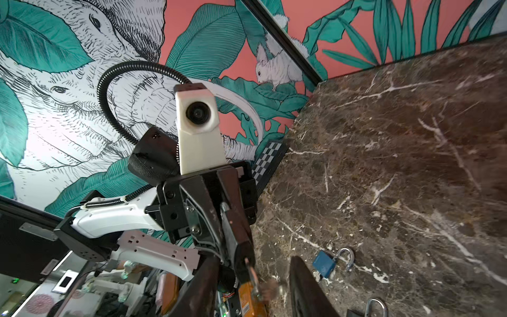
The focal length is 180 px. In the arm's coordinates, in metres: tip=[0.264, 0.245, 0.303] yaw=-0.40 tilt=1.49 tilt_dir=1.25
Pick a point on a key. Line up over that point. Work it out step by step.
Key: at (251, 271)
Where the gripper would land: (255, 269)
Gap right in the picture: about -0.004 m
Gap up in the picture: about 0.001 m
Picture right, in the arm's axes = (cos(yaw), sin(yaw)) = (cos(-0.40), sin(-0.40)) = (0.921, -0.389)
Picture up, in the arm's axes = (-sin(yaw), cos(yaw)) = (0.389, 0.921)
Move = gap right * picture right + gap up * picture up = -0.004 * (0.921, -0.389) + 0.001 * (0.389, 0.921) = (-0.003, 0.002) m
New position = tip + move = (0.264, 0.245) + (-0.003, 0.002) = (0.261, 0.247) m
Length of the move = sqrt((-0.003)^2 + 0.002^2) = 0.004 m
Lined up to begin with (within 0.02 m)? 0.004 < 0.02, so yes
